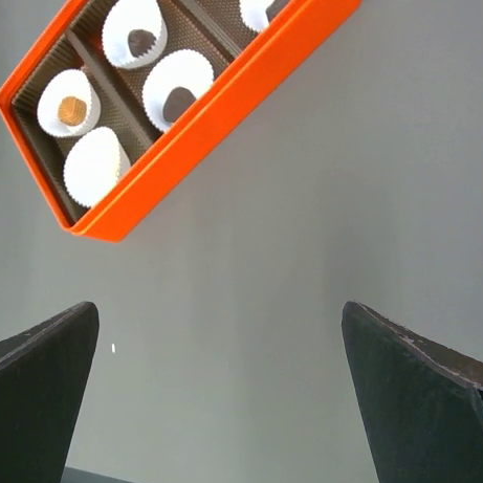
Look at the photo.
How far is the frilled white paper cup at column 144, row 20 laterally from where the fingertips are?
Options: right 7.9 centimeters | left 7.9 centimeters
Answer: left 7.9 centimeters
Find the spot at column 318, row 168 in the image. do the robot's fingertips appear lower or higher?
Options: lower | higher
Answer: lower
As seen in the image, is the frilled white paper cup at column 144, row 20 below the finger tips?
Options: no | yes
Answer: no
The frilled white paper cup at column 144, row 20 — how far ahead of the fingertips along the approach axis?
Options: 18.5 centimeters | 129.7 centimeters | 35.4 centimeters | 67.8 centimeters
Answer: 35.4 centimeters
